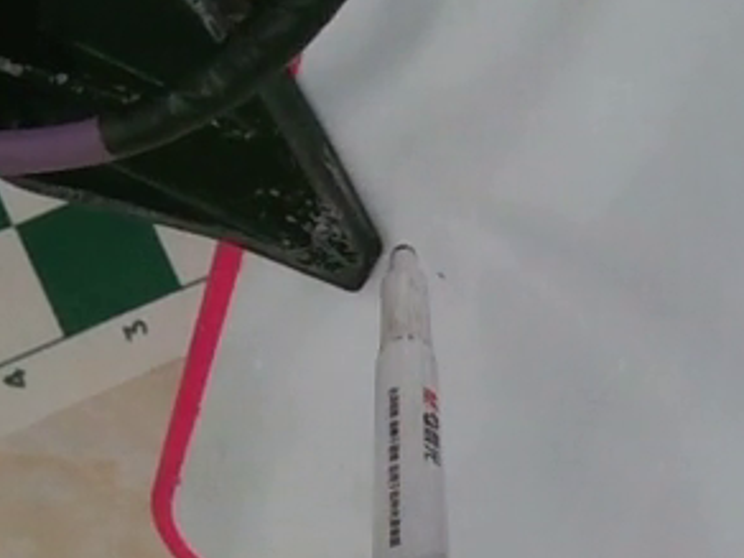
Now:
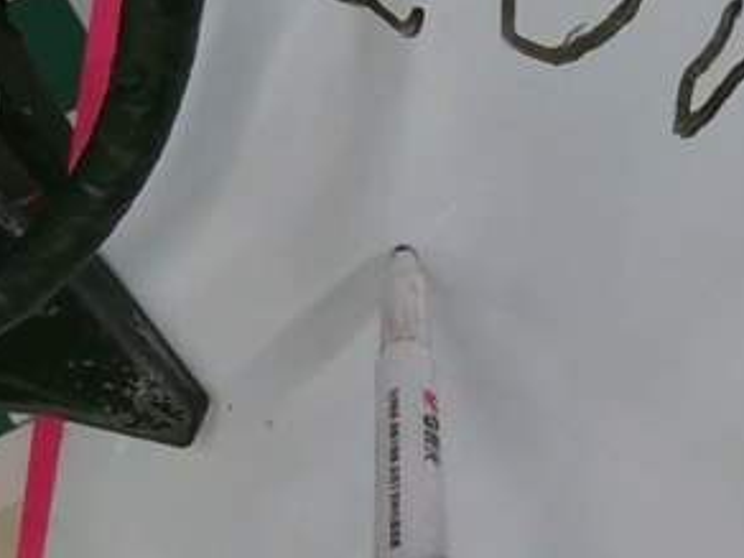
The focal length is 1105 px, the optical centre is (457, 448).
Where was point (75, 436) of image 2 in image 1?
[251, 269]
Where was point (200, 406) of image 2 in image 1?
[373, 250]
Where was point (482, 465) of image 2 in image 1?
[649, 343]
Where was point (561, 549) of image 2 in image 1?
[717, 440]
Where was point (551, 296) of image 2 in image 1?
[743, 169]
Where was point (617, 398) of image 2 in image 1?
out of view
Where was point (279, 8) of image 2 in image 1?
out of view
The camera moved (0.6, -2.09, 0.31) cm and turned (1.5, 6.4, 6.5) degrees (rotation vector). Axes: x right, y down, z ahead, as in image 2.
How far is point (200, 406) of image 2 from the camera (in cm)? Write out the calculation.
Match in image 1: (373, 250)
Lens distortion: small
Without the rotation = (373, 250) rotated by (-1.5, -6.4, -6.5) degrees = (227, 295)
Disparity in y = 295 - 406 = -111 px
Pixels from centre = 295 - 448 = -153 px
Depth = (focal length * move down - pixels from centre * move ahead) / disparity = (1105 * (-2.09) - (-153) * 0.31) / (-111) = (-2309.45 - (-47.43)) / (-111) = -2262.02 / (-111) = 20.4 cm
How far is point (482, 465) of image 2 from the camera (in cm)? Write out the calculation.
Match in image 1: (649, 343)
Lens distortion: small
Without the rotation = (649, 343) rotated by (-1.5, -6.4, -6.5) degrees = (512, 359)
Disparity in y = 359 - 465 = -106 px
Pixels from centre = 359 - 448 = -89 px
Depth = (focal length * move down - pixels from centre * move ahead) / disparity = (1105 * (-2.09) - (-89) * 0.31) / (-106) = (-2309.45 - (-27.59)) / (-106) = -2281.86 / (-106) = 21.5 cm
